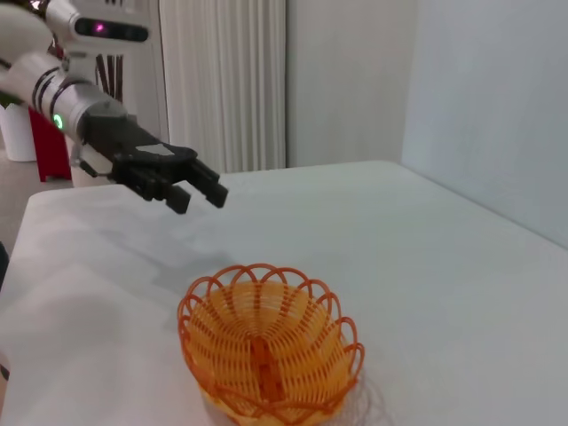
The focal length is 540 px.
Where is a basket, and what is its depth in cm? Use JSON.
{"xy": [267, 341], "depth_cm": 43.4}
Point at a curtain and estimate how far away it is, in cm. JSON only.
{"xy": [223, 80], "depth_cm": 193.3}
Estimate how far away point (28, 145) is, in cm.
355.7
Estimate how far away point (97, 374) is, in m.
0.41
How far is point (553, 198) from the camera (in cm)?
63.6
